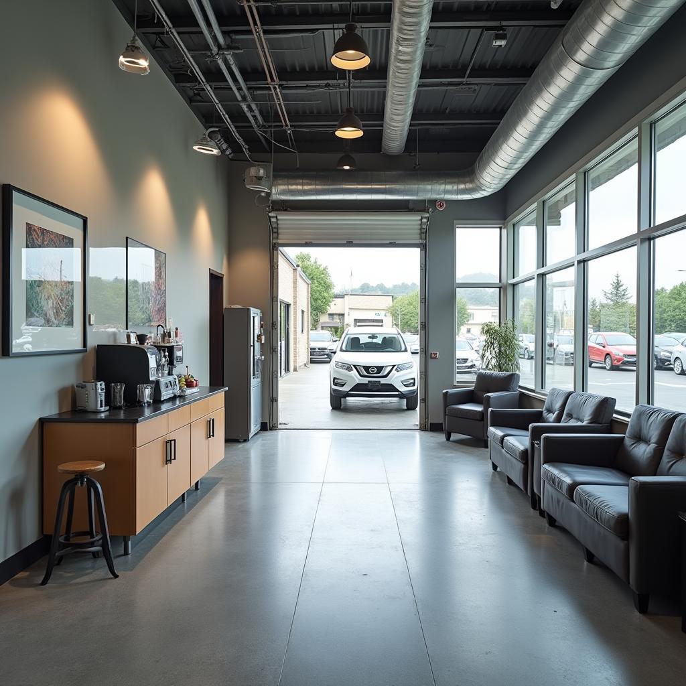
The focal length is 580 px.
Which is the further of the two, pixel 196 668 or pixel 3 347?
pixel 3 347

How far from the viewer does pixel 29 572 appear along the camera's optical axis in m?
3.39

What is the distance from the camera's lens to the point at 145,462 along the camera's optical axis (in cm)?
376

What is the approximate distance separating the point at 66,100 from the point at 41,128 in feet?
1.37

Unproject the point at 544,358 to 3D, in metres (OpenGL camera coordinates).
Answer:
(2.55, -0.19, -7.27)

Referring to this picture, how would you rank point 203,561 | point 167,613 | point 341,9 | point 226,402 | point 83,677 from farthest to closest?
point 226,402 > point 341,9 > point 203,561 > point 167,613 > point 83,677

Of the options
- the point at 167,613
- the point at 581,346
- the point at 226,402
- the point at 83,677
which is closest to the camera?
the point at 83,677

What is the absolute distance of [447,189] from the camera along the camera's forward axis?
772 centimetres

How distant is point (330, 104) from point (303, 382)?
9.56m

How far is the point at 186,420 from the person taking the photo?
4.64 meters

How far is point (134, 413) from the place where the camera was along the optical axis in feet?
12.6

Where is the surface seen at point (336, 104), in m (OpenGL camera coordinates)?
(-0.08, 2.93, -7.06)

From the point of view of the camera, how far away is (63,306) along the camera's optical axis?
12.3 feet

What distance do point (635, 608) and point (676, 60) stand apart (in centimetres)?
366

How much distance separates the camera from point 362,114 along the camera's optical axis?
7422 millimetres

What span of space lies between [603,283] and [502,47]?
2.48 metres

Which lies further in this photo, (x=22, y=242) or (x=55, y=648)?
(x=22, y=242)

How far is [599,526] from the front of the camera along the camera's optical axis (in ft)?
10.8

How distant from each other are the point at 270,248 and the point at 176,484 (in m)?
4.88

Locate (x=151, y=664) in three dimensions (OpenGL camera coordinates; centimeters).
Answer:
(-81, -135, -243)

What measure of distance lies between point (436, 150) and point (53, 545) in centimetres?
722

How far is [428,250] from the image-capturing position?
8.62 m

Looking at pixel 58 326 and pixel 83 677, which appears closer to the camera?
pixel 83 677
